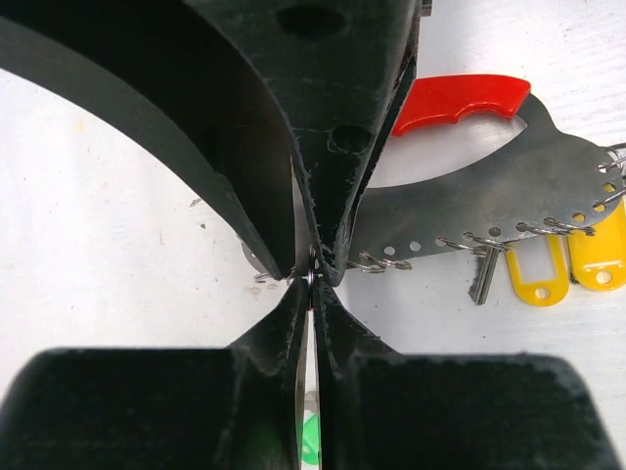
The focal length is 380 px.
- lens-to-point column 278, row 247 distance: 12.6 cm.
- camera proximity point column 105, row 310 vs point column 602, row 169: Point column 602, row 169.
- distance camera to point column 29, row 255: 31.4 cm.
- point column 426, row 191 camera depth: 16.3 cm.
